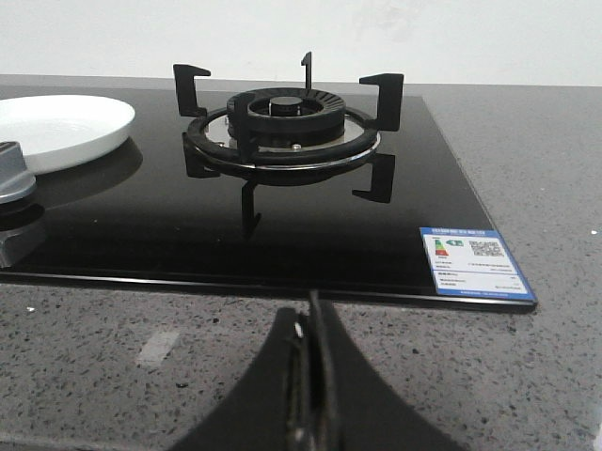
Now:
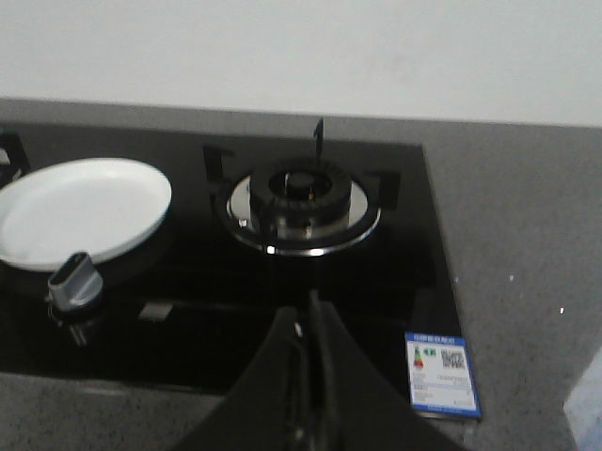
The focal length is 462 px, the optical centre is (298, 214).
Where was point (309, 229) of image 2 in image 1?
[298, 147]
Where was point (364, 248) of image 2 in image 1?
[363, 168]
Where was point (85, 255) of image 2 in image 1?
[14, 143]
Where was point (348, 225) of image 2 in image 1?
[343, 142]
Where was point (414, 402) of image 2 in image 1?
[441, 287]
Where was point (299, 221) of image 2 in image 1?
[285, 136]
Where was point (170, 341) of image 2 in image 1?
[116, 241]
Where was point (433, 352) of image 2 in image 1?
[459, 243]
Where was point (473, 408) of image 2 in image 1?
[523, 292]
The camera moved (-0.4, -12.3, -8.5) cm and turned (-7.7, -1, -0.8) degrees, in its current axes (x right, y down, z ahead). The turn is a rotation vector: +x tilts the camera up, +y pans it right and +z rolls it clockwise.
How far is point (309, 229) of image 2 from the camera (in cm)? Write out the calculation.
In image 1: (298, 147)
Lens distortion: small
Without the rotation = (298, 147) rotated by (7.7, 1, 0.8) degrees = (308, 82)
Disparity in y = 82 − 229 = -147 px
Pixels from centre = 82 − 214 = -132 px
Depth = (focal length × move down − pixels from centre × move ahead) ÷ disparity = (462 × (-12.3) − (-132) × (-8.5)) ÷ (-147) = (-5682.6 − 1122) ÷ (-147) = -6804.6 ÷ (-147) = 46.3 cm
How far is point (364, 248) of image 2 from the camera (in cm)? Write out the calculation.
In image 1: (363, 168)
Lens distortion: small
Without the rotation = (363, 168) rotated by (7.7, 1, 0.8) degrees = (374, 105)
Disparity in y = 105 − 248 = -143 px
Pixels from centre = 105 − 214 = -109 px
Depth = (focal length × move down − pixels from centre × move ahead) ÷ disparity = (462 × (-12.3) − (-109) × (-8.5)) ÷ (-143) = (-5682.6 − 926.5) ÷ (-143) = -6609.1 ÷ (-143) = 46.2 cm
